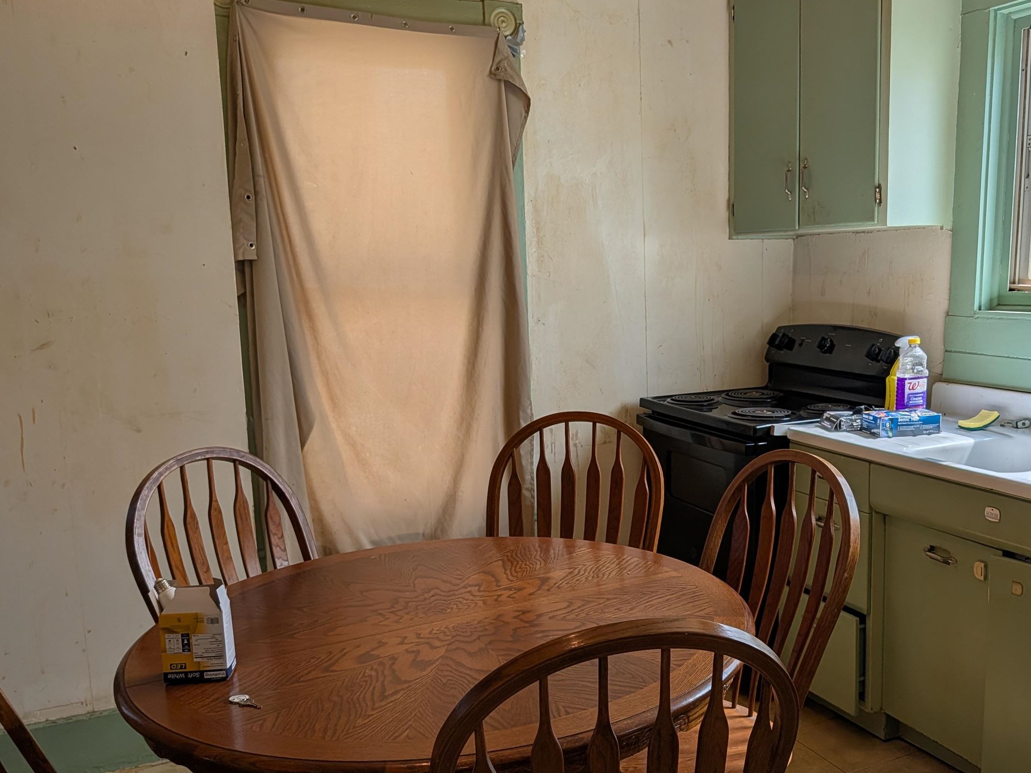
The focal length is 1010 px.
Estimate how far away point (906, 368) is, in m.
3.332
